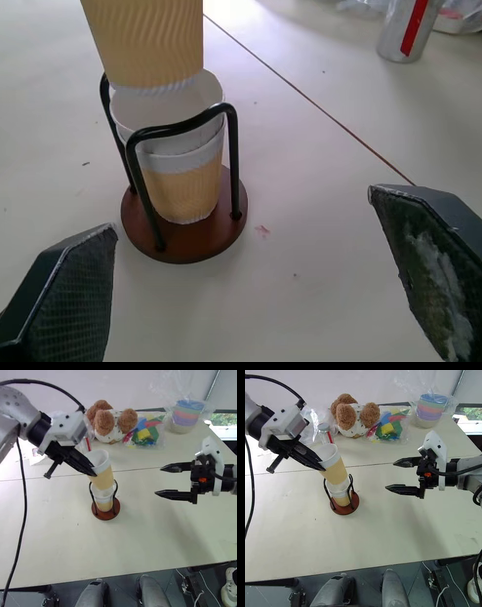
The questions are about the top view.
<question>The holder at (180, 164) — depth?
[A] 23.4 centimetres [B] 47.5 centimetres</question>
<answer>A</answer>
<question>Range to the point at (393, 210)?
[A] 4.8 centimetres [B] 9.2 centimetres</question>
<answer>B</answer>
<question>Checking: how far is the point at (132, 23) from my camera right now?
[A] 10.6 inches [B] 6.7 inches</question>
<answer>B</answer>
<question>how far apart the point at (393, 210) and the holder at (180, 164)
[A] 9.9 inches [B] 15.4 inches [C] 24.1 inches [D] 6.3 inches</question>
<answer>D</answer>
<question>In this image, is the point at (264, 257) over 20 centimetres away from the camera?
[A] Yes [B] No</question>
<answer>A</answer>
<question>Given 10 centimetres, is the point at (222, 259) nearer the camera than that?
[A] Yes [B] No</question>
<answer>B</answer>
